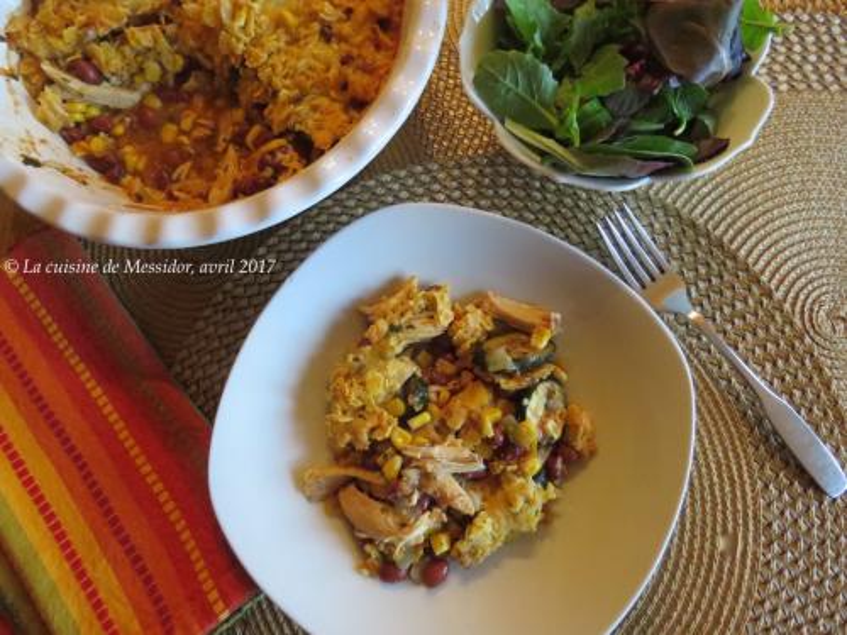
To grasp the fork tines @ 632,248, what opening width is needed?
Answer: 2.1 centimeters.
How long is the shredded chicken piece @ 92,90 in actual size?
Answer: 5.2 centimeters.
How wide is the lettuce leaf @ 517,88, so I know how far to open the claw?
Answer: 3.3 centimeters.
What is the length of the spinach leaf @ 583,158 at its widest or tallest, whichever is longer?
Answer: 8.0 centimeters.
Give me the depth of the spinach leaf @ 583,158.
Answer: 57.1 centimeters.
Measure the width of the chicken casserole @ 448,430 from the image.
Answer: 12.2 centimeters.
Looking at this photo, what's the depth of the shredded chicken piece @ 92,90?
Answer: 59.4 centimeters.
